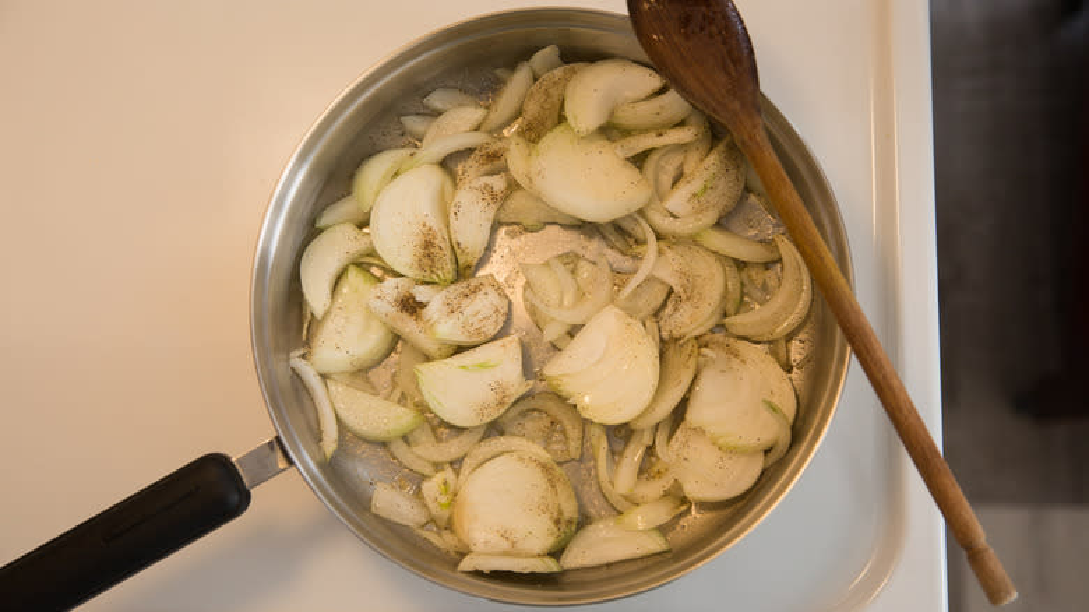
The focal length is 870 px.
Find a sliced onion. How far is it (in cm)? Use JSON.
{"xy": [515, 506], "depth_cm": 42.5}
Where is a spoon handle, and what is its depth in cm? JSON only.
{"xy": [877, 369], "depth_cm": 37.1}
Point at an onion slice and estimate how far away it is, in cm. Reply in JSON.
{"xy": [610, 545], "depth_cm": 42.5}
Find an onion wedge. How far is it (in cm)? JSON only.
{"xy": [585, 176], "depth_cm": 43.4}
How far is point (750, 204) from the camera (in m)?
0.454
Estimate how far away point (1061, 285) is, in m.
0.602
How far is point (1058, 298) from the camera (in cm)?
60.2
